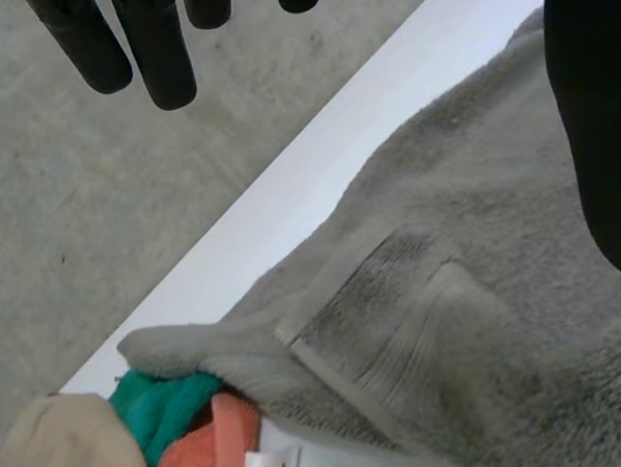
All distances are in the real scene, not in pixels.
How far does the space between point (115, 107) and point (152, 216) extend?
0.132 m

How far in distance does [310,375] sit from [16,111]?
18.05 inches

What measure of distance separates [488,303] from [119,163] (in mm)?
484

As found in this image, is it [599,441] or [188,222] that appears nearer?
[599,441]

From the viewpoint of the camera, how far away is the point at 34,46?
1.873ft

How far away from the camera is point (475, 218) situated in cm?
32.3

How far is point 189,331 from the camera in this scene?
0.367m

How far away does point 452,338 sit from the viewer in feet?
0.891

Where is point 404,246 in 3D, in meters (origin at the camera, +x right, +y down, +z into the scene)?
(0.053, 0.007, 0.313)

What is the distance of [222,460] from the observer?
0.295 metres

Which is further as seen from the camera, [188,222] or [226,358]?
[188,222]

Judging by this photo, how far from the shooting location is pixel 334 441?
0.930ft

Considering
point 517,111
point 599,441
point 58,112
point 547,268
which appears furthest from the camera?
point 58,112

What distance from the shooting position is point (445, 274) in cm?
29.8

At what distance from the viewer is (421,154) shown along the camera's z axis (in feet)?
1.328

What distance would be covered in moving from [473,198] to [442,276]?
2.55 inches

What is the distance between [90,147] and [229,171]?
16.8 cm

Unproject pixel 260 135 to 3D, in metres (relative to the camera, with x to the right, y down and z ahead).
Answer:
(-0.066, -0.128, 0.715)

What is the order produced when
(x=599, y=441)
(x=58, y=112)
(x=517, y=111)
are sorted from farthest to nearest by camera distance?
(x=58, y=112)
(x=517, y=111)
(x=599, y=441)

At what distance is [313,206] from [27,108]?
321mm

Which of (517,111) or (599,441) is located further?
(517,111)

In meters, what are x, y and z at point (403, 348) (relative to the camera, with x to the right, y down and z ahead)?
(0.047, 0.059, 0.284)

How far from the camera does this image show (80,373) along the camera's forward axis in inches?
24.35
